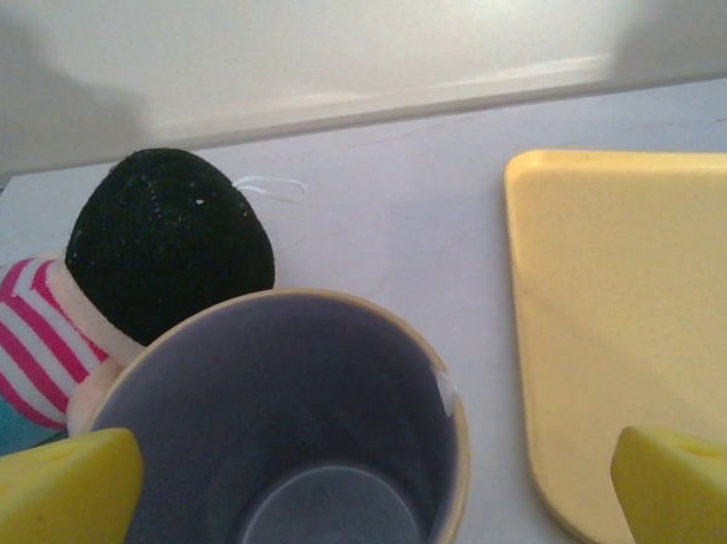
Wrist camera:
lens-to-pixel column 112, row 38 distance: 37.8cm.
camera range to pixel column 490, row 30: 41.4cm.
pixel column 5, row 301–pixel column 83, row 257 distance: 3.6cm.
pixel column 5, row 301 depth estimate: 19.6cm.
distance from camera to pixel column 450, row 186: 34.9cm.
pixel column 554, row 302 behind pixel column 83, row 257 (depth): 6.3cm.
